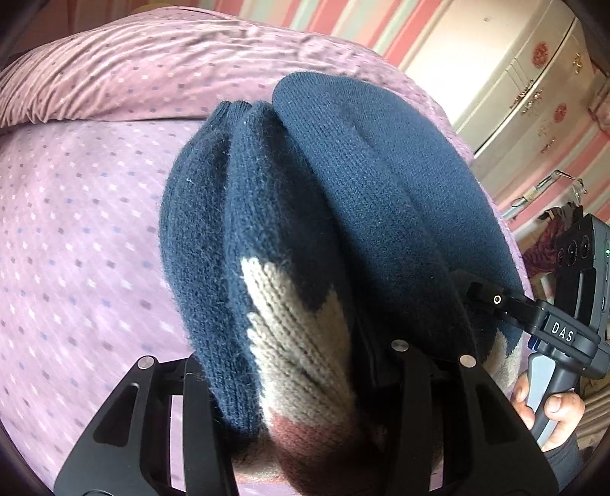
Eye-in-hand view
### closer one? the spot at pixel <392, 376> / the spot at pixel <109, 290>
[A] the spot at pixel <392, 376> [B] the spot at pixel <109, 290>
[A]

### The spot at pixel <402, 222> is how far from the camera?
[A] 2.1 centimeters [B] 9.7 centimeters [C] 4.5 centimeters
[B]

### Report the point-to-point distance between the spot at pixel <141, 317> and the spot at pixel <402, 222>.
[A] 14.5 centimeters [B] 75.8 centimeters [C] 43.7 centimeters [D] 25.1 centimeters
[D]

### In terms of distance to the camera, which is greater: the spot at pixel <141, 317> or the spot at pixel <124, 136>?
[A] the spot at pixel <124, 136> [B] the spot at pixel <141, 317>
[A]

